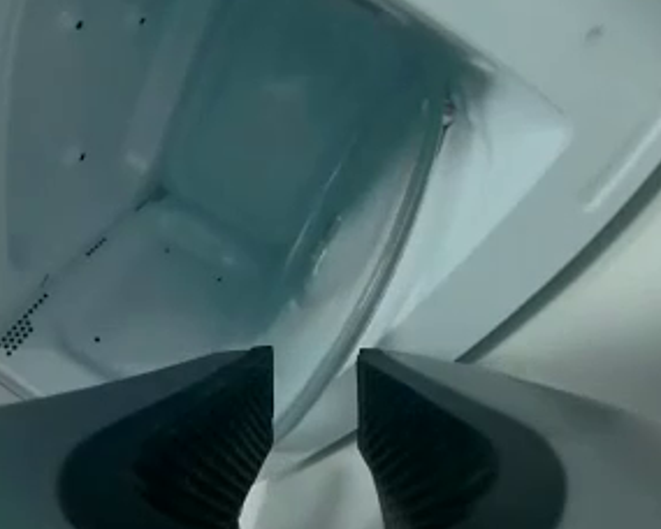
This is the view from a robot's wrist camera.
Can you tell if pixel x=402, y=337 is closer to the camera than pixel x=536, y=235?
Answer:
No
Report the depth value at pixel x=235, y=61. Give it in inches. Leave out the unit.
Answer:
11.0
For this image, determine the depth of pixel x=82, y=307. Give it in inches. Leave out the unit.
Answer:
9.9
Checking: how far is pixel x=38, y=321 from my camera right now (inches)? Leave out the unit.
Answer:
8.5
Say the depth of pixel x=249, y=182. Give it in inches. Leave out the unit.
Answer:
14.4
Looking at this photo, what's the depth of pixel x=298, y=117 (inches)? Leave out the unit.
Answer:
12.4
